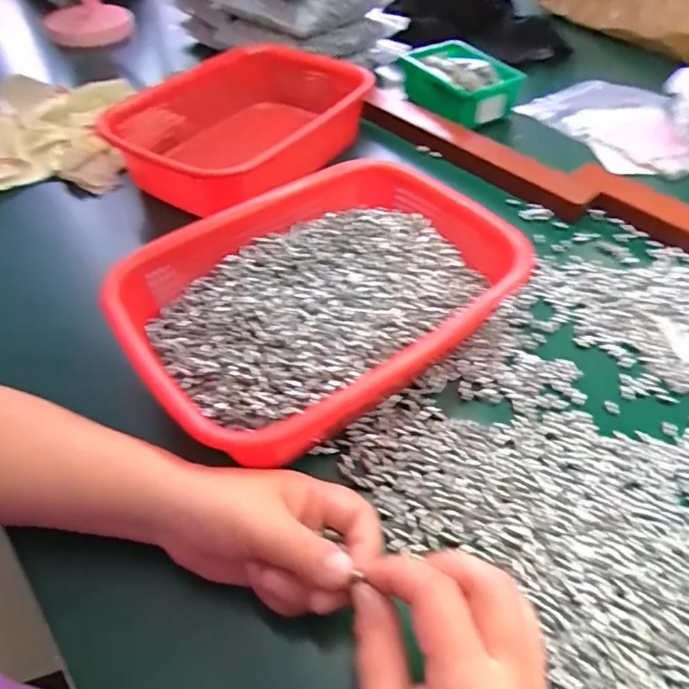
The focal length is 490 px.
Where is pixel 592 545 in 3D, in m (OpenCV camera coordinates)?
(0.149, 0.121, 0.298)

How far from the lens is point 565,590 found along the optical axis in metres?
0.281

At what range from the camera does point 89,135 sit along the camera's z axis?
579 millimetres

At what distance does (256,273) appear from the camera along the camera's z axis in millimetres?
398

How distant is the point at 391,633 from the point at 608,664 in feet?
0.441

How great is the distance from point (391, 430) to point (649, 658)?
0.188 meters

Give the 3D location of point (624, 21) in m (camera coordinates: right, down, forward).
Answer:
(0.458, -0.530, 0.811)

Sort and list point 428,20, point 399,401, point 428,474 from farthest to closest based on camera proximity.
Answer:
point 428,20 → point 399,401 → point 428,474

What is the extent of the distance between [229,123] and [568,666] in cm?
67.4

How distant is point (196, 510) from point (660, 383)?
34.6 centimetres

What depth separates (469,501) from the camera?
1.041ft

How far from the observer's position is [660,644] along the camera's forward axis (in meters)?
0.265

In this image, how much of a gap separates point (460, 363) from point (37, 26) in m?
1.047

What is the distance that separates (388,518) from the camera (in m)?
0.312

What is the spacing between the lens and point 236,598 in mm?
287

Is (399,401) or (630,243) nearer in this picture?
(399,401)

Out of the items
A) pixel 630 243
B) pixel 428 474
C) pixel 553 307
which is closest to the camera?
pixel 428 474

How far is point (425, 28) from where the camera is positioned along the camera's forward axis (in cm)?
79.1

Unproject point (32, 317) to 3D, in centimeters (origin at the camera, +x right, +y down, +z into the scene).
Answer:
(-83.9, -7.4, 133.3)

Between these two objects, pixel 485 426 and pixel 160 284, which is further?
pixel 160 284

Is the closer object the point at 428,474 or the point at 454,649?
the point at 454,649

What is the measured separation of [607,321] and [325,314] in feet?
0.791

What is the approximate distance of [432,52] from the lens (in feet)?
2.264
